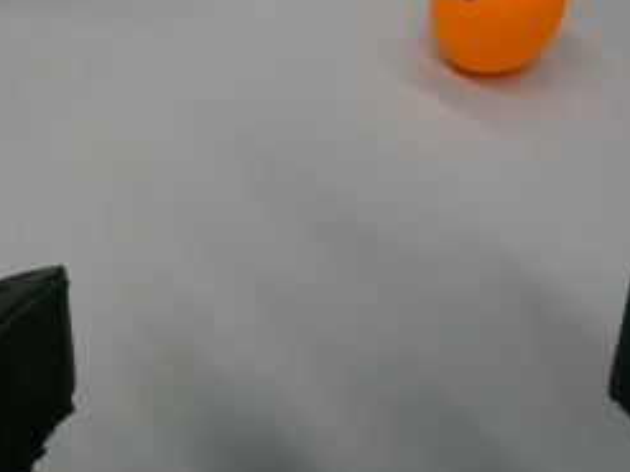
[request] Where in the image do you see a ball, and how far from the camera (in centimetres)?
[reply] 496,3, 15.9 cm
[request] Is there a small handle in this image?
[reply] no
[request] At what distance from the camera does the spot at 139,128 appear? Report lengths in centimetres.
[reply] 17.9 cm
